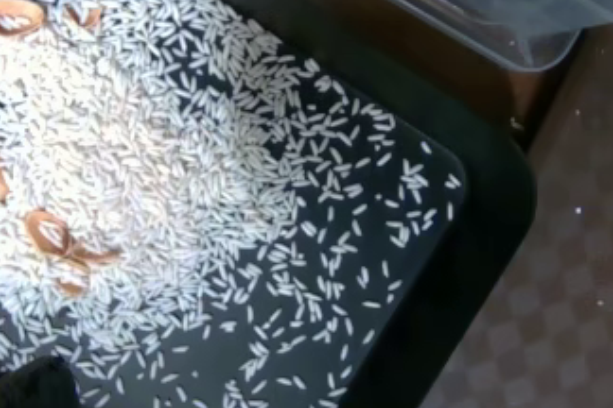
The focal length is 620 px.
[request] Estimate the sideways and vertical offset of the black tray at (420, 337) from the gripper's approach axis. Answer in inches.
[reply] Right 1.1 inches / down 3.5 inches.
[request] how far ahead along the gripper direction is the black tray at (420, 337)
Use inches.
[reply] 4.4 inches.
